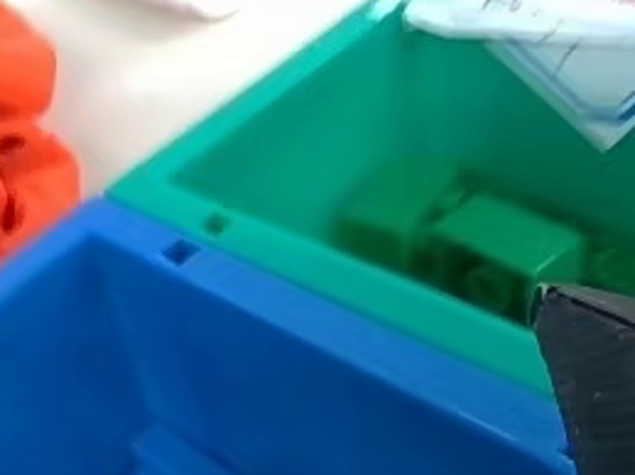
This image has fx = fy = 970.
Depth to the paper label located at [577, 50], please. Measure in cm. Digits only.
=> 25.9
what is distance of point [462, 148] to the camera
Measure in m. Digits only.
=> 0.294
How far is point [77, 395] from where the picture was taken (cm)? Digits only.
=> 22.1
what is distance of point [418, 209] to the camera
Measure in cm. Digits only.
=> 27.6
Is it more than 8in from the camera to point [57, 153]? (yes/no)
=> Yes.
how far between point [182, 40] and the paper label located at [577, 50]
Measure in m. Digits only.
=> 0.250
